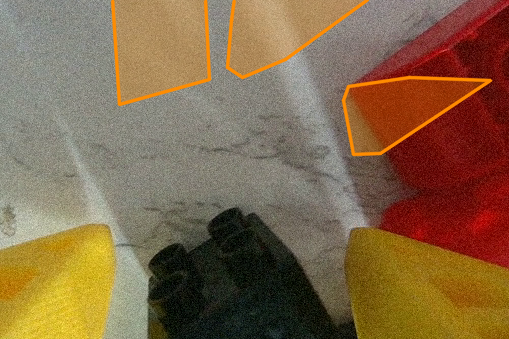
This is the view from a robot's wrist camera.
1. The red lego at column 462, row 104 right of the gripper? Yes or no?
Yes
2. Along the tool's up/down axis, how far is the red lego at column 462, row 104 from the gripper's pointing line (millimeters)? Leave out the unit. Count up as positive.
33
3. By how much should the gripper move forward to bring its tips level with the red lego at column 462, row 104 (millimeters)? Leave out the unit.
11
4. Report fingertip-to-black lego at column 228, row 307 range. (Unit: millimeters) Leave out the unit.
21
